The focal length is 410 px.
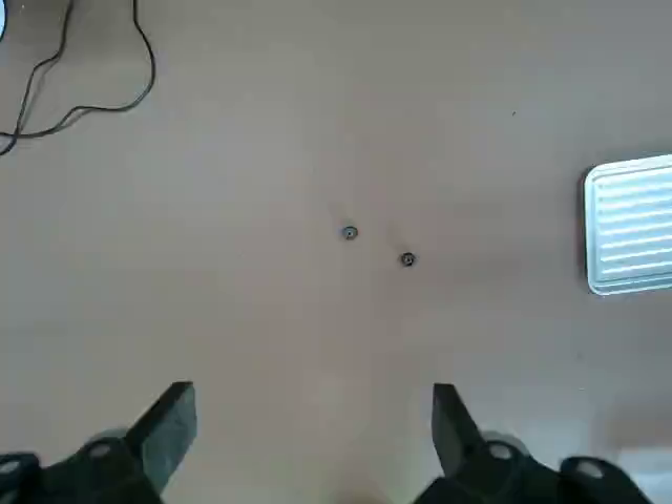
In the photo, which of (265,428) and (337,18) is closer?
(337,18)

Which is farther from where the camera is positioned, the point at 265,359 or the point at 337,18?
the point at 265,359

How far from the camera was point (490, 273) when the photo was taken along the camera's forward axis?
62.9cm

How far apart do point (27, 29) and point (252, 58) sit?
0.320 meters

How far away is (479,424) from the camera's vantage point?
0.678 m

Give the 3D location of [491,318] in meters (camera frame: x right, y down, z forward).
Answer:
(0.244, 0.096, 0.643)

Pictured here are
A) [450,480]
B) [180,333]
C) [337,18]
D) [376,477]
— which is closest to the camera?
[450,480]

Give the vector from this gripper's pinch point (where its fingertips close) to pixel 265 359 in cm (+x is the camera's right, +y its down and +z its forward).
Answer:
(-11.0, 11.5, 50.6)

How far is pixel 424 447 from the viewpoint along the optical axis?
2.255ft

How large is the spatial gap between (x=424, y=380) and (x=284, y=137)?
442mm

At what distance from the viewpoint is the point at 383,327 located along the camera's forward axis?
0.648 m

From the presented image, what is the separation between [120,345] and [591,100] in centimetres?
81.3

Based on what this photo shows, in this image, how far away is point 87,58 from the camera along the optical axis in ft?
1.900

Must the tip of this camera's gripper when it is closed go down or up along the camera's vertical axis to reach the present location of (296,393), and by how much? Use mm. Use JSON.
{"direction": "down", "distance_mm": 173}

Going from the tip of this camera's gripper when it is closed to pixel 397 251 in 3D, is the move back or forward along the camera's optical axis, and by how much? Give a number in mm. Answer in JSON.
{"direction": "forward", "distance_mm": 469}

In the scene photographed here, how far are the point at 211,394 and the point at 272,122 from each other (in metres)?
0.447

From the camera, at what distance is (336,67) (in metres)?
0.576

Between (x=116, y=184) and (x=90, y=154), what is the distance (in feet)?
0.181

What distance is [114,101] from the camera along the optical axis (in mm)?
589

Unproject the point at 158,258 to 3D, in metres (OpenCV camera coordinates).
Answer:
(-0.280, 0.002, 0.632)

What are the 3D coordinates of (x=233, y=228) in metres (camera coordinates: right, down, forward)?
(-0.159, -0.045, 0.622)

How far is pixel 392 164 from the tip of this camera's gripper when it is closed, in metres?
0.491

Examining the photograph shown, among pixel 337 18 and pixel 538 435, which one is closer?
pixel 337 18

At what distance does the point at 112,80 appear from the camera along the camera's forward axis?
58.4 cm

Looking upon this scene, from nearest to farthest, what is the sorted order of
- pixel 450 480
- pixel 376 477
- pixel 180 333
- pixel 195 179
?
pixel 450 480
pixel 195 179
pixel 180 333
pixel 376 477

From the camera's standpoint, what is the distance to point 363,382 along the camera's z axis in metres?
0.666

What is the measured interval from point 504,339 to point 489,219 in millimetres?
195
